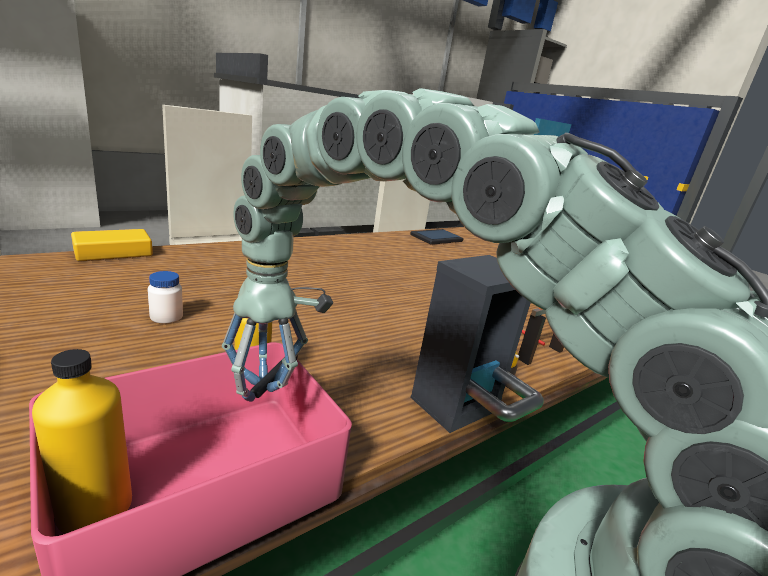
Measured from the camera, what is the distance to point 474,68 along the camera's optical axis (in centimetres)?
666.6

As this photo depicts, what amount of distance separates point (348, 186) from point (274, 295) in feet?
11.209

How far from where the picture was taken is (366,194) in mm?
4066

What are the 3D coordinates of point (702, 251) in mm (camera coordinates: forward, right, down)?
(273, 202, -23)

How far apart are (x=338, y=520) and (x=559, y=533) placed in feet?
4.572

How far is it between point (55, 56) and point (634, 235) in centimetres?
450.4

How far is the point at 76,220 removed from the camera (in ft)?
12.742

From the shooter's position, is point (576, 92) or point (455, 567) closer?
point (455, 567)

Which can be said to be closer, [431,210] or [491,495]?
[491,495]

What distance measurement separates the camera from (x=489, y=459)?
77.33 inches

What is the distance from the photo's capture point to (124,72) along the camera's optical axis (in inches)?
163.29

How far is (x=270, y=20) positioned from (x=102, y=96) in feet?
6.285

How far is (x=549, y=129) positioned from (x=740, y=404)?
328.2cm

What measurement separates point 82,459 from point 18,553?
18.3 cm

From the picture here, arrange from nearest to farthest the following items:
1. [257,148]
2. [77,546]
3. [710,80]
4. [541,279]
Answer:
[541,279] < [77,546] < [257,148] < [710,80]

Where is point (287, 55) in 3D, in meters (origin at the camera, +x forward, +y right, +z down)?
(4.967, -1.113, -2.682)

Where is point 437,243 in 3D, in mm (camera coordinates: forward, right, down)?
(2341, 291, -242)

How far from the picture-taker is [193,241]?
8.583 feet

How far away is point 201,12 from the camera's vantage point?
14.180 feet

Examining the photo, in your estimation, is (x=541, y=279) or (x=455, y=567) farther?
(x=455, y=567)

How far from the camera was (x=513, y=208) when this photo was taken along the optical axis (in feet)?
1.026

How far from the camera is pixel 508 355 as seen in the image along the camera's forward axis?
991 mm

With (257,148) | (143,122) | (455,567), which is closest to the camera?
(455,567)
